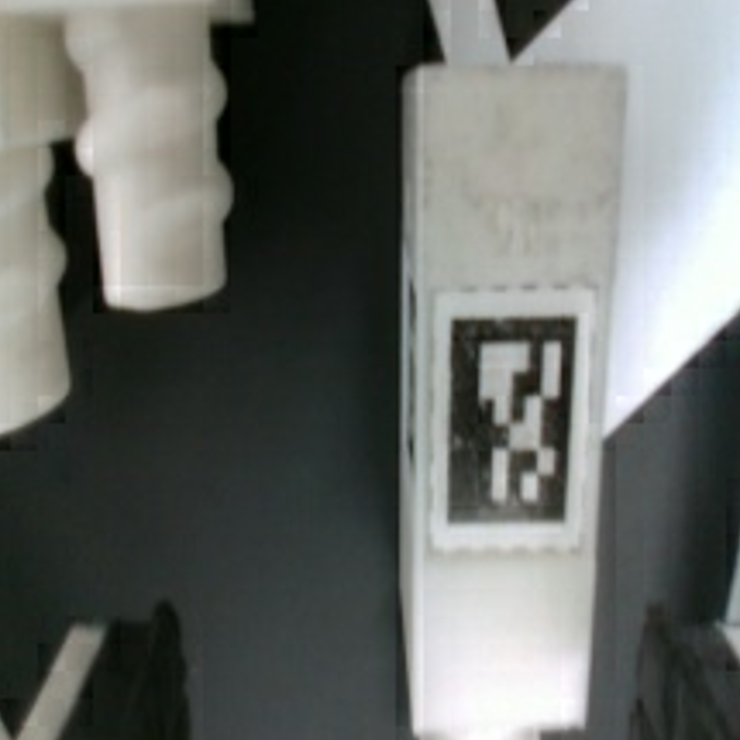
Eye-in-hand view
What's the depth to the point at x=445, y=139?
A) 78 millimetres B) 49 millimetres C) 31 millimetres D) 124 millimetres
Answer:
A
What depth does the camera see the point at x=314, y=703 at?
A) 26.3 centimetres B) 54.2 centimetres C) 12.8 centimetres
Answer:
C
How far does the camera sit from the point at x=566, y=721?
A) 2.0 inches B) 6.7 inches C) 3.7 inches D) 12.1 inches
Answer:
C
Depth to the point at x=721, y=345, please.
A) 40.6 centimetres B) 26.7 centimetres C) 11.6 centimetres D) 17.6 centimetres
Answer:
C
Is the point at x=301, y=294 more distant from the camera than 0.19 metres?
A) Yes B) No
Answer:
B
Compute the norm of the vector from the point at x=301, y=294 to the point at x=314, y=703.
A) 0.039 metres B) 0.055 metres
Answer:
B
